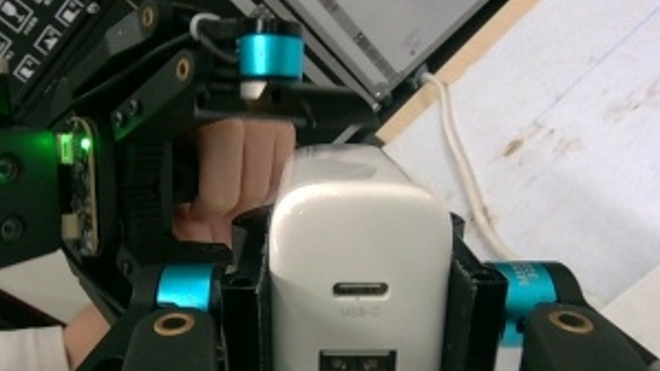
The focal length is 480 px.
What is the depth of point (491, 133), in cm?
38.1
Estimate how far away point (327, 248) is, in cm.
8.4
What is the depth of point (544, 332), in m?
0.07
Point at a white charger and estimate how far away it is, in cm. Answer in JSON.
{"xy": [360, 248], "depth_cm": 8.4}
